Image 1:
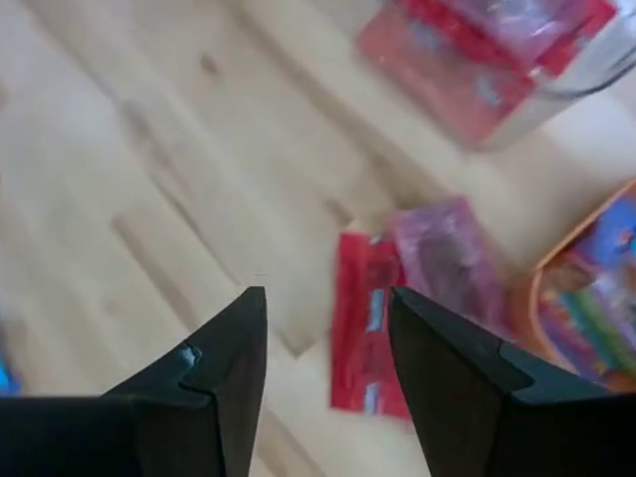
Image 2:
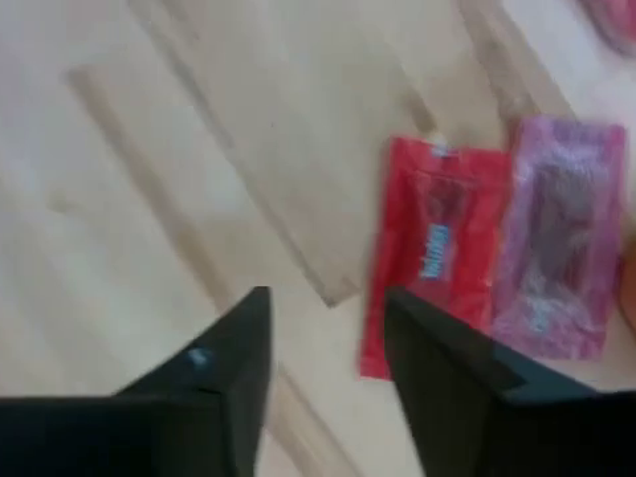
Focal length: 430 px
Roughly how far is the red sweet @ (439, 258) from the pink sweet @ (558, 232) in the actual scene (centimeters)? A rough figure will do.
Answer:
6
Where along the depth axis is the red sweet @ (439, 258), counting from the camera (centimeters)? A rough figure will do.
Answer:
20
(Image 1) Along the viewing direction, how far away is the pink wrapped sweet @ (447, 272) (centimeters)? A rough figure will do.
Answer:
27
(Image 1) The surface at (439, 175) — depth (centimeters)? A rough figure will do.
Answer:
29
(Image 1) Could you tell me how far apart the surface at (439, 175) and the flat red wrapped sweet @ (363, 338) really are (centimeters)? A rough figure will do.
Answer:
12
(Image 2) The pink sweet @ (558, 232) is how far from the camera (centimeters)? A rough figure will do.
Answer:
20
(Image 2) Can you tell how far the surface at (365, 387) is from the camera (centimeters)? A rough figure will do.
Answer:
21
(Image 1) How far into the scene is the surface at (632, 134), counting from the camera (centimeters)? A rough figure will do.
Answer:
28
